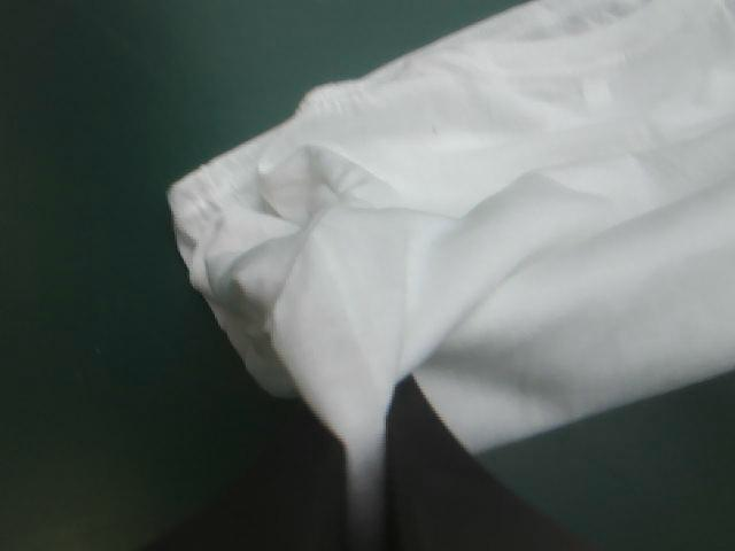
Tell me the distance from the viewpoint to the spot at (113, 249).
About 27.7 cm.

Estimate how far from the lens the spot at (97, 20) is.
About 30.4 cm.

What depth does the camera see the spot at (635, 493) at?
About 26.1 cm.

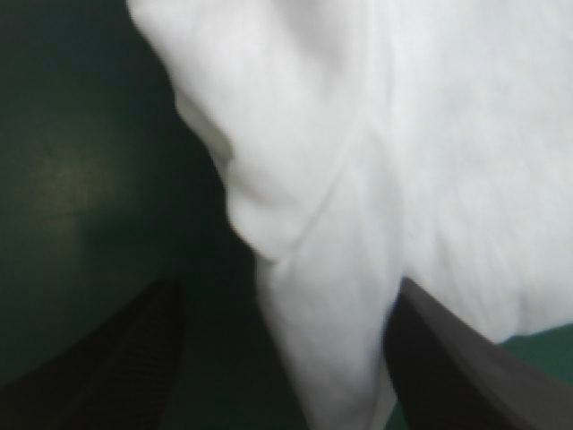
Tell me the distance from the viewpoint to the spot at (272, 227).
About 10.1 cm.

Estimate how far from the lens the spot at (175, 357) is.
About 11.2 cm.

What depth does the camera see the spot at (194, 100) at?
About 9.3 cm.

